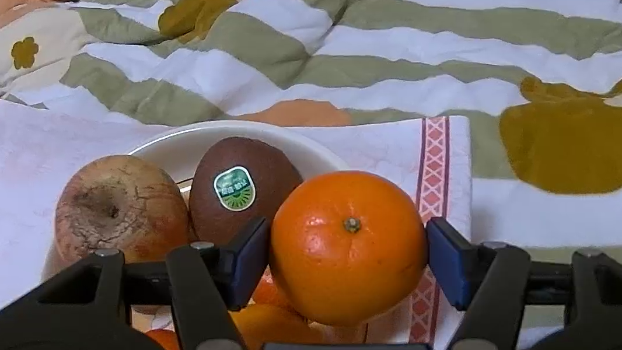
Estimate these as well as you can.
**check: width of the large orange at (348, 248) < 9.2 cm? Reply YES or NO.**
YES.

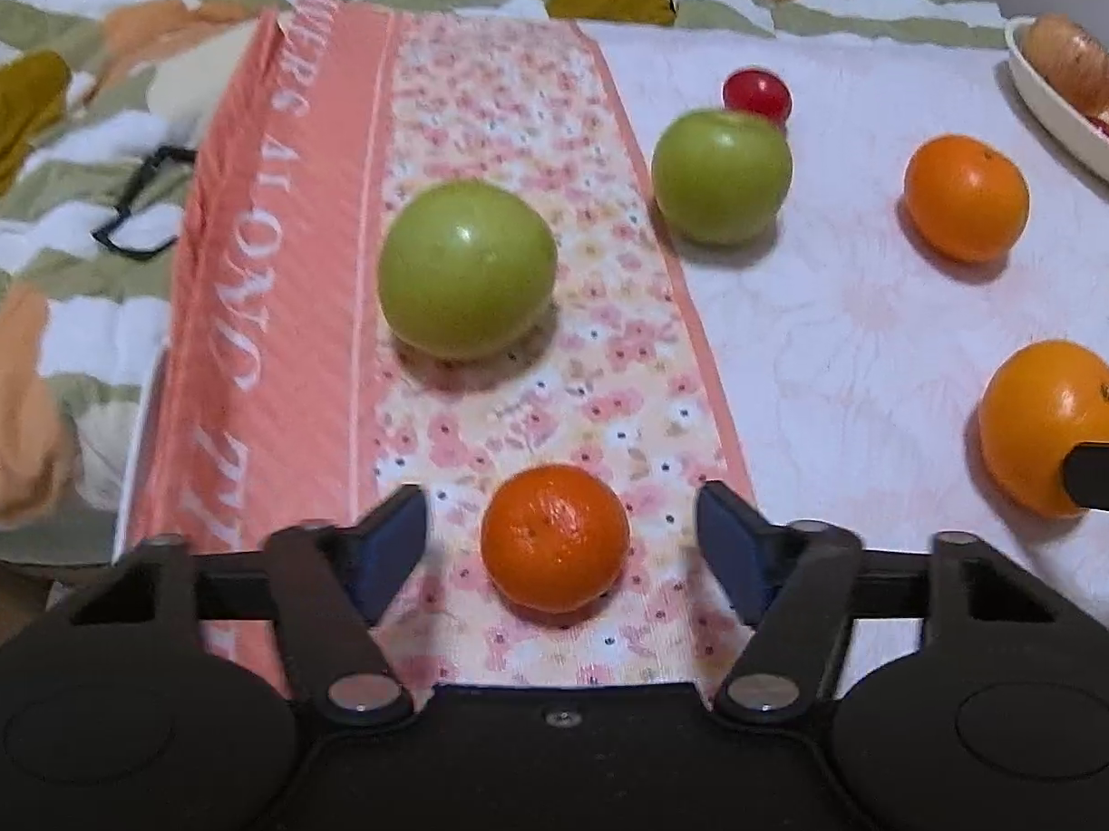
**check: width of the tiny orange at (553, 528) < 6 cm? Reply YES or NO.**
YES.

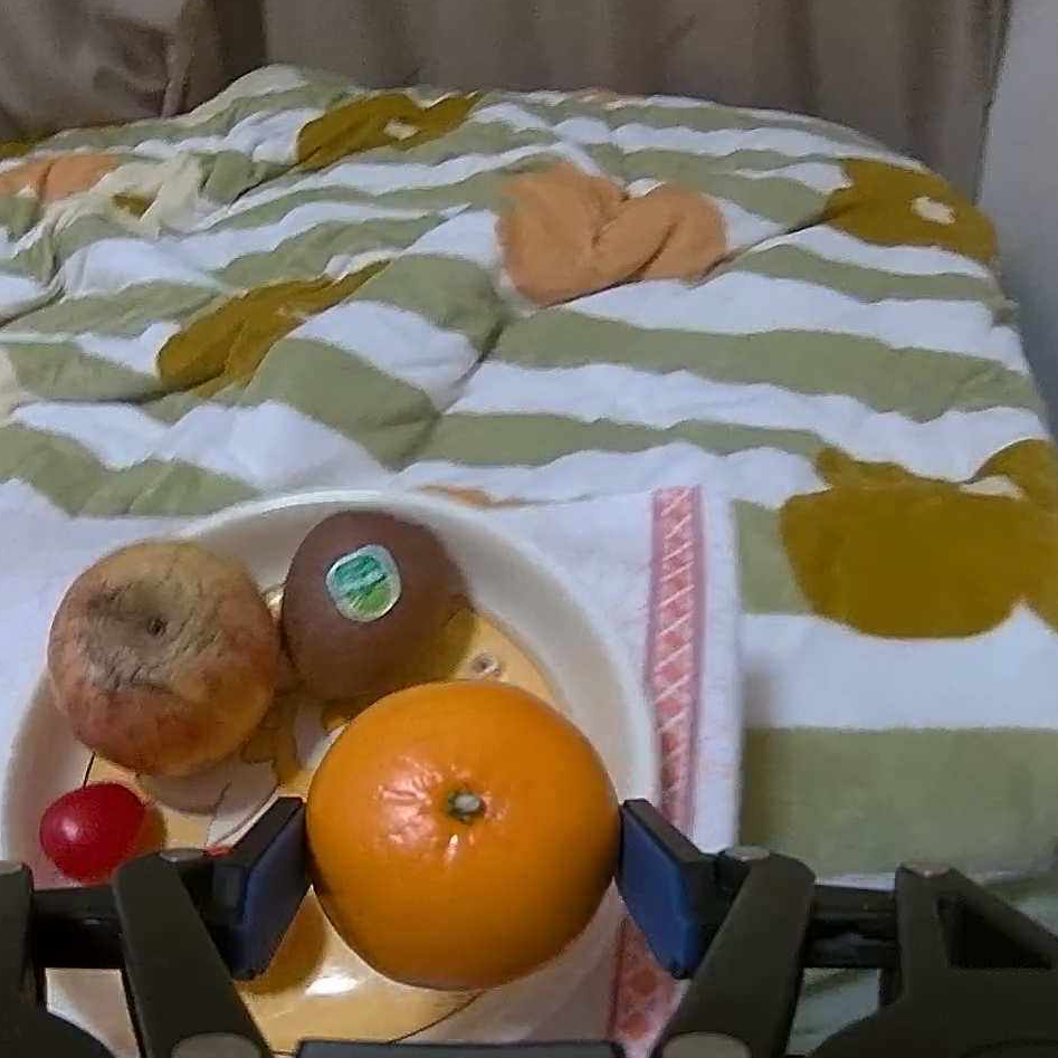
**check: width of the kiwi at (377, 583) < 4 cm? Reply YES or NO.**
NO.

